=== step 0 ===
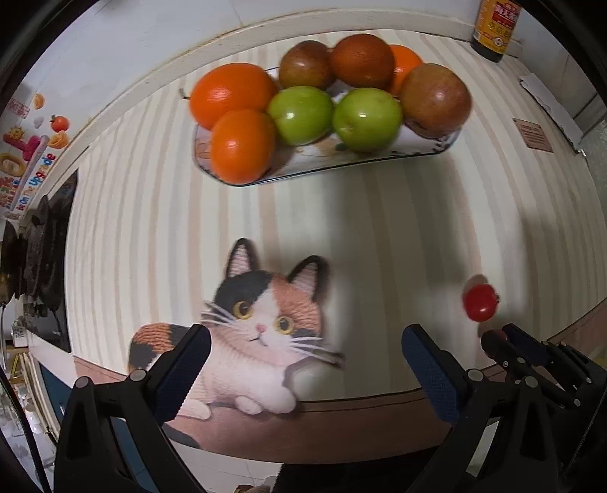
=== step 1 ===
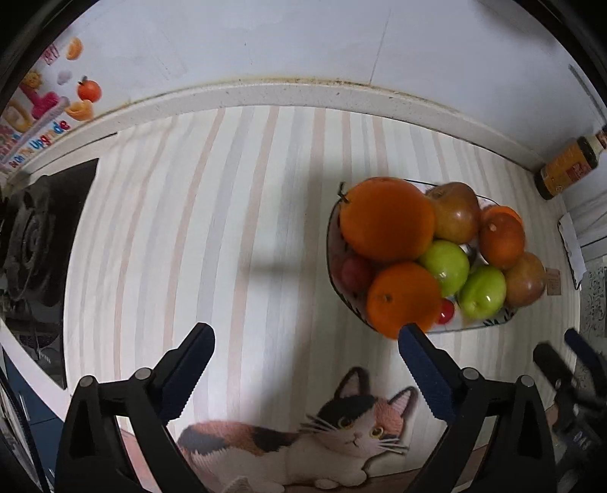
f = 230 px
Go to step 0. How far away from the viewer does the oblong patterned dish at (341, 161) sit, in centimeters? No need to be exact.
Depth: 18 cm.

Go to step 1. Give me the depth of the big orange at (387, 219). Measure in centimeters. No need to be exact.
I'd say 16 cm.

